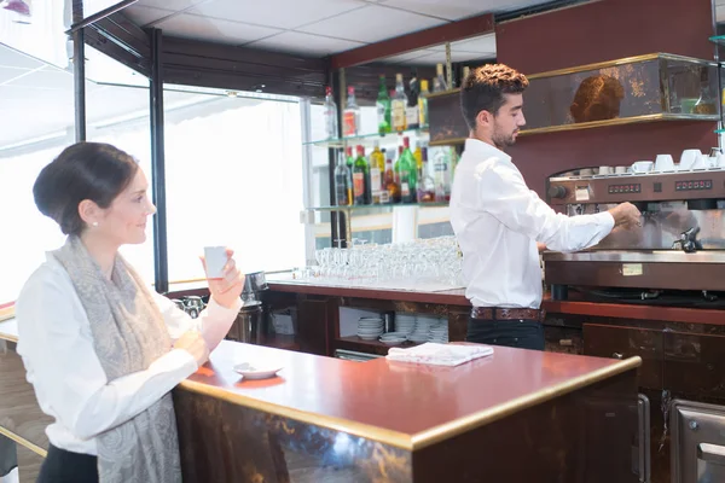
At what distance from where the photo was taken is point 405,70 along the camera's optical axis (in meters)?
5.12

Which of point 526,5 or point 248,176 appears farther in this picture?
point 248,176

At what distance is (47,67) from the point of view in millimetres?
5113

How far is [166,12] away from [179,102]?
1.23m

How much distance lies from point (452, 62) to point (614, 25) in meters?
1.08

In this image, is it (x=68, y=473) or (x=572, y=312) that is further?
(x=572, y=312)

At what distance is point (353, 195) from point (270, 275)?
776mm

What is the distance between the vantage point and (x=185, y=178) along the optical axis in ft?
20.0

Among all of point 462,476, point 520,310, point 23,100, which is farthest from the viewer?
point 23,100

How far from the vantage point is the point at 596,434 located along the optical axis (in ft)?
5.94

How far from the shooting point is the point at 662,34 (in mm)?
3848

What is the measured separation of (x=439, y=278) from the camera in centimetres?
398

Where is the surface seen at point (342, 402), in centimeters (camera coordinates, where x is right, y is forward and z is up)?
(-4, 163, -34)

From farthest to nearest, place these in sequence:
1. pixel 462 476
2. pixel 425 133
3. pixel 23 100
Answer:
1. pixel 23 100
2. pixel 425 133
3. pixel 462 476

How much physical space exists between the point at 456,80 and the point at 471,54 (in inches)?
7.1

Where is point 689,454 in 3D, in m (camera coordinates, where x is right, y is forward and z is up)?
(1.19, 2.79, -0.77)

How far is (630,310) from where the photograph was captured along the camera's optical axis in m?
2.92

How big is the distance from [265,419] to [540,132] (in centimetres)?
287

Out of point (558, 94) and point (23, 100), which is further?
point (23, 100)

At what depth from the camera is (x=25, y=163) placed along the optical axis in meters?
6.21

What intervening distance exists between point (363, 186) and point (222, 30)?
1323mm

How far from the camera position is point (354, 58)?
5316 millimetres

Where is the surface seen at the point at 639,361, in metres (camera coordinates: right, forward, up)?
(0.71, 1.95, -0.31)
